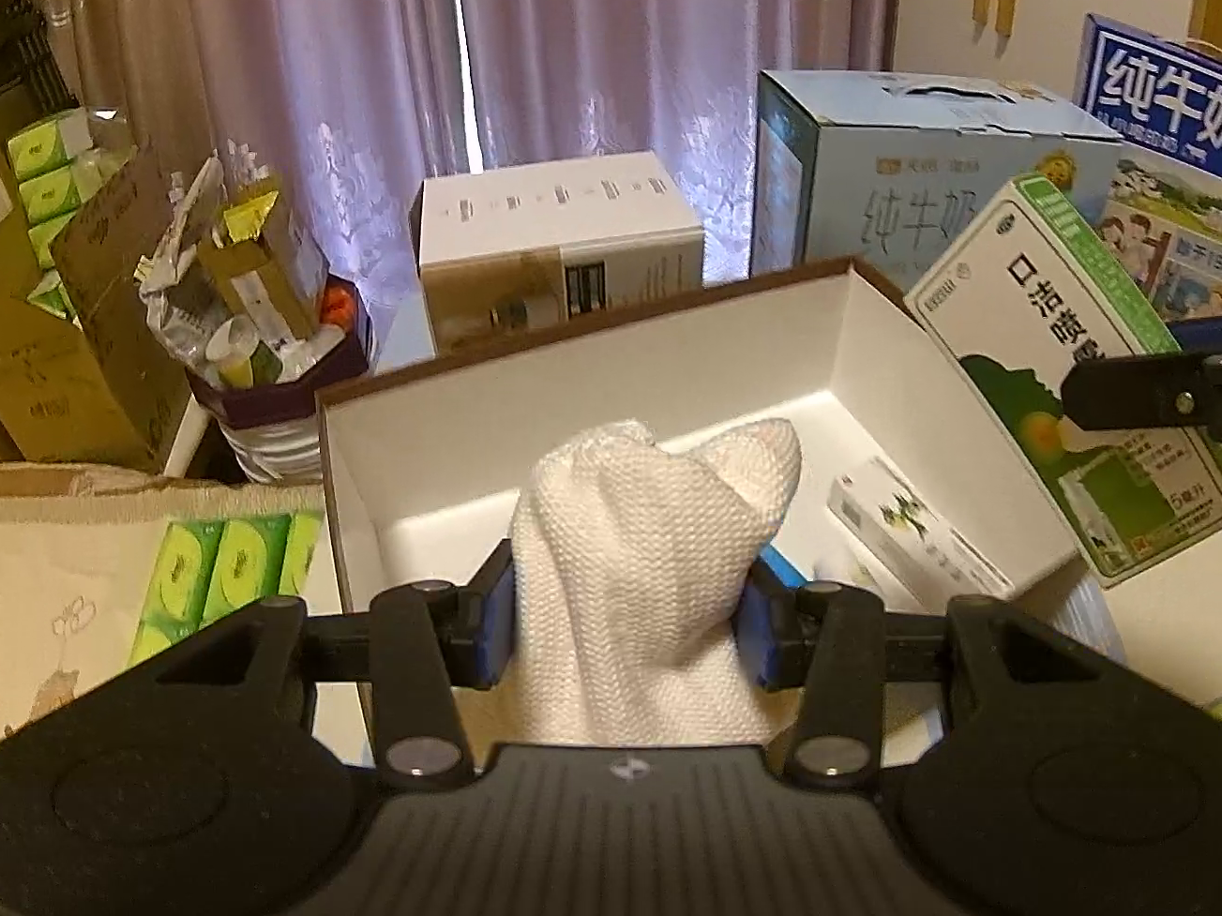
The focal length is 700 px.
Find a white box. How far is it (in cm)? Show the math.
Pixel: (555, 242)
Endpoints: (417, 270), (688, 202)
Size in the image = √((688 − 417)² + (270 − 202)²) = 279 px
True size ≈ 18.2 cm
Depth = focal length × true size / size in the image = 700 × 18.2 / 279 = 45.7 cm
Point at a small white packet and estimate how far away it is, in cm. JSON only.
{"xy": [921, 542], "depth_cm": 37.1}
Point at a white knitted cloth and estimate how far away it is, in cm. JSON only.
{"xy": [649, 551], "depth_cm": 11.9}
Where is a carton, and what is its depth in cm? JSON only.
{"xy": [1052, 354], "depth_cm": 16.7}
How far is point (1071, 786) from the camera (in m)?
0.048
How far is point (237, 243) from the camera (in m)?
0.815
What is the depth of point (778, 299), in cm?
43.2
